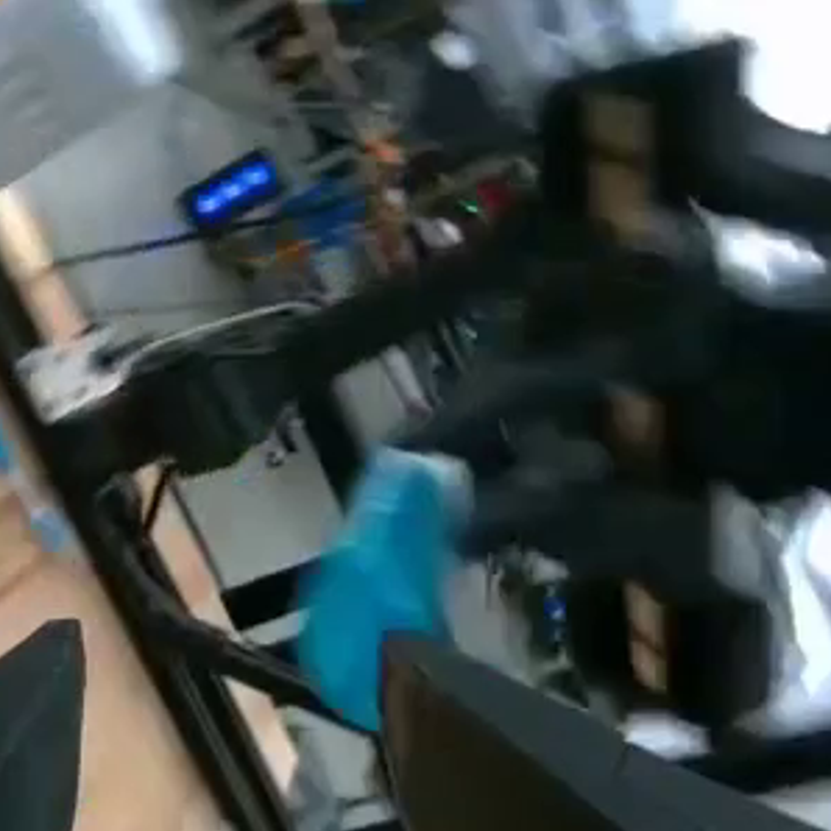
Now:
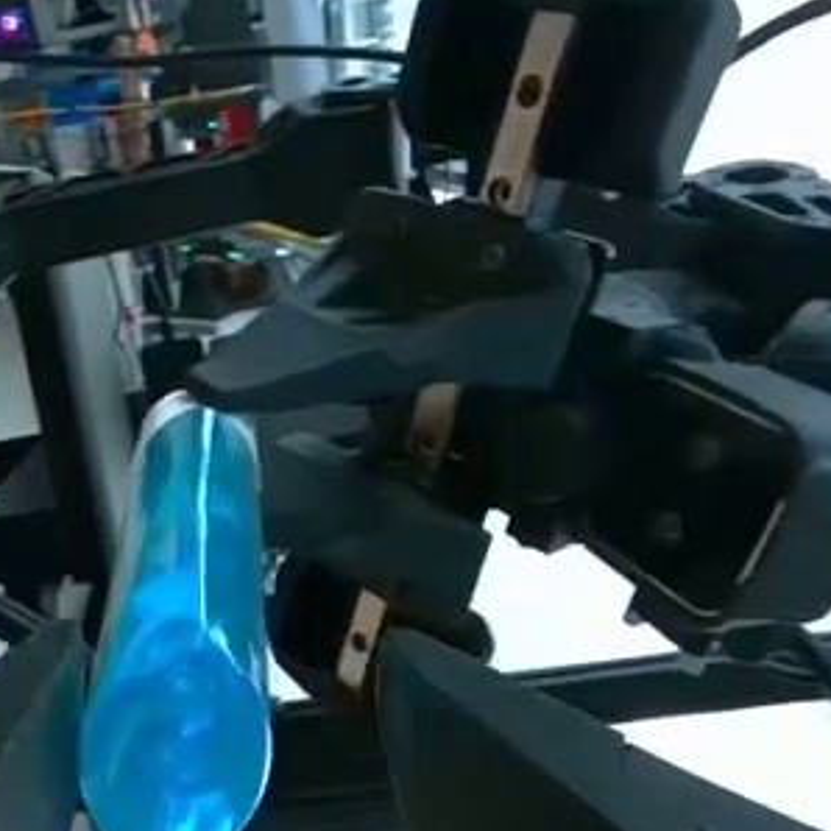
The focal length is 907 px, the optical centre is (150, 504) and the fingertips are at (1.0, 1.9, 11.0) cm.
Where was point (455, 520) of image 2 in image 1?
[684, 504]
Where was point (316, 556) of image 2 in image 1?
[583, 570]
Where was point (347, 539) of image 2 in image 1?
[589, 545]
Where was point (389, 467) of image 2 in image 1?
[626, 478]
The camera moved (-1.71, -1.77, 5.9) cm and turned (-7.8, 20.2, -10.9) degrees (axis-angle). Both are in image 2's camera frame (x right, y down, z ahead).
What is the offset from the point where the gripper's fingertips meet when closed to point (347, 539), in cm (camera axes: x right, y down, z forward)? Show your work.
In image 1: (589, 545)
Lens distortion: small
With the camera's turn undone = (589, 545) rotated by (7.8, -20.2, 10.9) degrees = (238, 469)
Parallax in x = 238 - 347 = -109 px
Pixels from centre = 238 - 150 = 88 px
Depth = (focal length * move right - pixels from centre * move ahead) / parallax = (907 * (-1.71) - 88 * 5.9) / (-109) = (-1550.97 - 519.2) / (-109) = -2070.17 / (-109) = 19.0 cm
Right of the camera = (x - centre x) * depth / focal length = (347 - 150) * 19.0 / 907 = 4.1 cm
Down from the camera = (y - centre y) * depth / focal length = (539 - 504) * 19.0 / 907 = 0.7 cm
From the fingertips = (right, down, depth) - fingertips = (4.1, 0.7, 19.0) - (1.0, 1.9, 11.0) = (3.1, -1.2, 8.0) cm
Is that point where the fingertips would close? no
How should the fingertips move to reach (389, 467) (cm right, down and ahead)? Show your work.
In image 1: (626, 478)
Lens distortion: small
With the camera's turn undone = (626, 478) rotated by (7.8, -20.2, 10.9) degrees = (280, 416)
Parallax in x = 280 - 389 = -109 px
Pixels from centre = 280 - 150 = 130 px
Depth = (focal length * move right - pixels from centre * move ahead) / parallax = (907 * (-1.71) - 130 * 5.9) / (-109) = (-1550.97 - 767) / (-109) = -2317.97 / (-109) = 21.3 cm
Right of the camera = (x - centre x) * depth / focal length = (389 - 150) * 21.3 / 907 = 5.6 cm
Down from the camera = (y - centre y) * depth / focal length = (467 - 504) * 21.3 / 907 = -0.9 cm
From the fingertips = (right, down, depth) - fingertips = (5.6, -0.9, 21.3) - (1.0, 1.9, 11.0) = (4.6, -2.8, 10.3) cm
Is that point where the fingertips would close? no
